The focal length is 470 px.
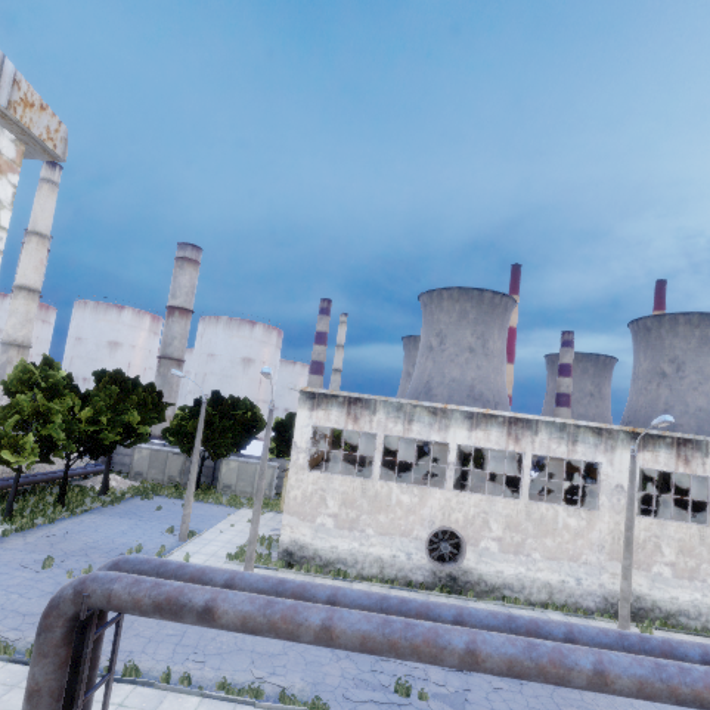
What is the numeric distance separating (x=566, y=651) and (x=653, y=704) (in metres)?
14.2

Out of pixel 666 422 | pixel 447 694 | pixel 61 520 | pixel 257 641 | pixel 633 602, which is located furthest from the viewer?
pixel 61 520

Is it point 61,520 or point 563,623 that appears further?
point 61,520

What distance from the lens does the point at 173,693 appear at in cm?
1316

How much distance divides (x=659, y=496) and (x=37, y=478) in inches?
1986

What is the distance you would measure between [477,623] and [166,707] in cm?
993

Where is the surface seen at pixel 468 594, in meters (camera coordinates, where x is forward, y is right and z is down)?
(25.19, 6.01, 12.88)

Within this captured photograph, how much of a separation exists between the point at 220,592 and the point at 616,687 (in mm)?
6113

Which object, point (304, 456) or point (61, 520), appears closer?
point (304, 456)

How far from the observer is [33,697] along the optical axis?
7.05 metres

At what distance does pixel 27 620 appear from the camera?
629 inches

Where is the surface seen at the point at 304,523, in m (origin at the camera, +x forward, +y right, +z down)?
(26.05, -2.88, 9.50)

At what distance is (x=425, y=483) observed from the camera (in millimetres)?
43964

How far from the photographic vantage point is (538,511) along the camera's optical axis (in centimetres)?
2592

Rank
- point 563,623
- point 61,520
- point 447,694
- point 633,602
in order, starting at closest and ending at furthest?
point 563,623
point 447,694
point 633,602
point 61,520

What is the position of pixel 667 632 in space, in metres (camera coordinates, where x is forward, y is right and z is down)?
(24.13, 15.72, 14.09)

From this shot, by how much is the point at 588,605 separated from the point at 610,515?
191 inches

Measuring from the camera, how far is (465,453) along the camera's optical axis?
5207cm

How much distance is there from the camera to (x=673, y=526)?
25.7m

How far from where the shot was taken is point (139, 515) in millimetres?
32541

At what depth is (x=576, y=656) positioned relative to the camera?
23.3ft

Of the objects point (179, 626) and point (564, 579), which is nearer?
point (179, 626)

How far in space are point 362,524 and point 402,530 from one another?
7.26 ft
